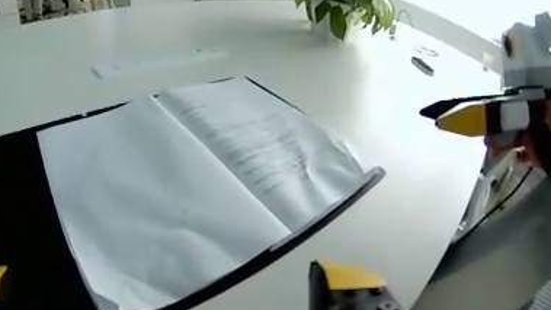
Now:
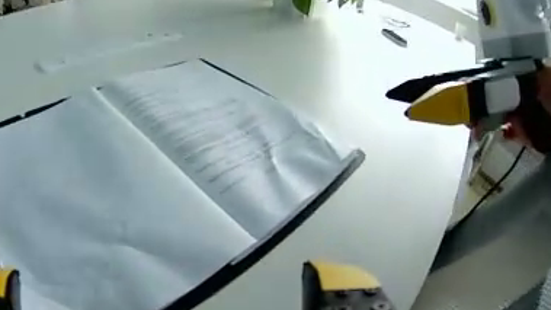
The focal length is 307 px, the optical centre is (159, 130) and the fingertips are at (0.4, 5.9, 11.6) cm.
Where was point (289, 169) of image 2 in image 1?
[320, 178]
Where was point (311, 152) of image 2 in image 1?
[339, 165]
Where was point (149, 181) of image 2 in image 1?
[204, 178]
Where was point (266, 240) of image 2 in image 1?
[299, 234]
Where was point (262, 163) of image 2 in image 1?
[298, 172]
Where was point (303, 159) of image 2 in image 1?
[332, 171]
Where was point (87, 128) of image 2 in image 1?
[148, 130]
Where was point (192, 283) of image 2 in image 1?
[239, 262]
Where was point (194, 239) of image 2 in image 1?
[241, 227]
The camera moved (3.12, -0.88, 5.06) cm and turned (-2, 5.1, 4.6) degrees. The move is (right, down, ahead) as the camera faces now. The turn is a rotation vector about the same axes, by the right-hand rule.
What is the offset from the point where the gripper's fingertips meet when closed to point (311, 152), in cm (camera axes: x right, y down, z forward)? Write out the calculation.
Match in image 1: (339, 165)
Lens distortion: too large to triangulate
Estimated depth: about 29.3 cm
Right of the camera: about 15.9 cm
Down from the camera: about 2.2 cm
Offset = (right, down, depth) - fingertips = (15.9, 2.2, 29.3) - (0.4, 5.9, 11.6) = (15.5, -3.7, 17.7) cm
Between the fingers? no
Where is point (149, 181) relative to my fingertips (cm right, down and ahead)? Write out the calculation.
Match in image 1: (204, 178)
Lens distortion: small
With the camera's turn undone = (204, 178) rotated by (2, -5.1, -4.6) degrees = (179, 164)
Shift in x = 179 - 149 = 30 px
Pixels from centre = 179 - 159 = 20 px
Depth = (focal length * move right - pixels from centre * move ahead) / shift = (307 * 3.12 - 20 * 5.06) / 30 = (957.84 - 101.2) / 30 = 856.64 / 30 = 28.6 cm
Right of the camera = (x - centre x) * depth / focal length = (149 - 159) * 28.6 / 307 = -0.9 cm
Down from the camera = (y - centre y) * depth / focal length = (181 - 130) * 28.6 / 307 = 4.8 cm
Offset = (right, down, depth) - fingertips = (-0.9, 4.8, 28.6) - (0.4, 5.9, 11.6) = (-1.3, -1.1, 17.0) cm
Between the fingers? no
